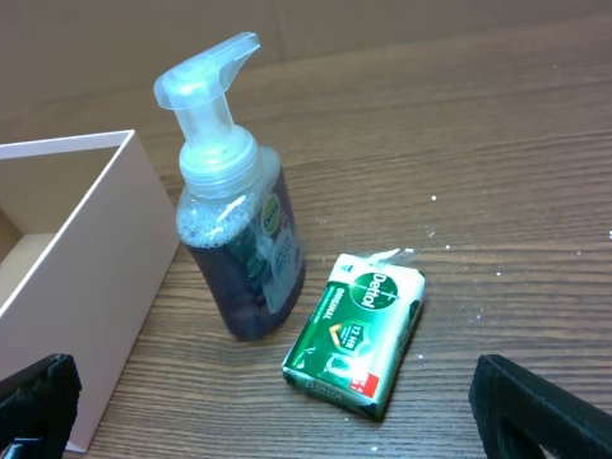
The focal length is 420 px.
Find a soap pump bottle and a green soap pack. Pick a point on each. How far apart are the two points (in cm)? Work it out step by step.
Soap pump bottle: at (235, 218), depth ≈ 21.2 cm
Green soap pack: at (356, 334), depth ≈ 22.6 cm
Difference in the image plane ≈ 9.1 cm
Depth difference = 22.6 - 21.2 = 1.4 cm
Straight-line distance = √(difference in the image plane² + depth difference²) = √(9.1² + 1.4²) = 9.2 cm
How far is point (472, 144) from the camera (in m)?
0.366
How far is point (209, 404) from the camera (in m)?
0.246
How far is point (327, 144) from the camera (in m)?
0.416
